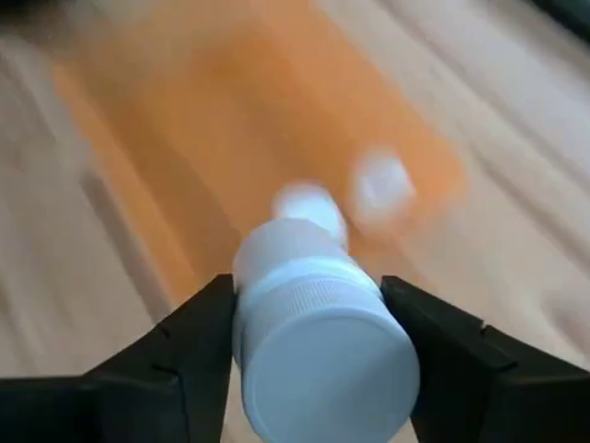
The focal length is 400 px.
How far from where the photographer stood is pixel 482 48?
34.1 centimetres

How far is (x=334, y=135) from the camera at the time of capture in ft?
1.060

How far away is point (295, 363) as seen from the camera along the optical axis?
0.237 ft

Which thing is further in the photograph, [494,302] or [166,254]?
[166,254]

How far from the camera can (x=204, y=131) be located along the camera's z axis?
1.089 feet

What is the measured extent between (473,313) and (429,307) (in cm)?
21.2

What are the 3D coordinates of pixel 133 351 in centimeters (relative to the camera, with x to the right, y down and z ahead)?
(-2.7, 2.1, 6.4)

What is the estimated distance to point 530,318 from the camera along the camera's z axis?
26.9 cm

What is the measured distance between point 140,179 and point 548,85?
1.103 ft

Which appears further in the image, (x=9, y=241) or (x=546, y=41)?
(x=546, y=41)

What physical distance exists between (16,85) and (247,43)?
22.5 centimetres

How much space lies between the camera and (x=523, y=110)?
0.320 m

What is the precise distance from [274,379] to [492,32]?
1.227ft

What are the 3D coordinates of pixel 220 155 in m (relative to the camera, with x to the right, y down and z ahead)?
(-0.061, -0.054, 0.323)

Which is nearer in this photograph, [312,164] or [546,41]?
[312,164]

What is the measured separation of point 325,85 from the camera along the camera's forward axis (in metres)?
0.340

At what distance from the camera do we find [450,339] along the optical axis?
2.80 inches
